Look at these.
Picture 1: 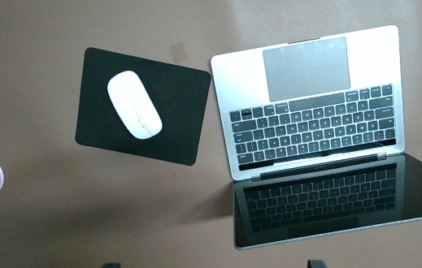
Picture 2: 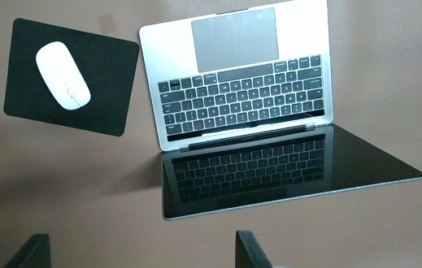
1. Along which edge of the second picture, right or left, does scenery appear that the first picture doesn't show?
Right.
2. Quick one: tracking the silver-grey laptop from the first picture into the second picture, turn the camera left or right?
Left.
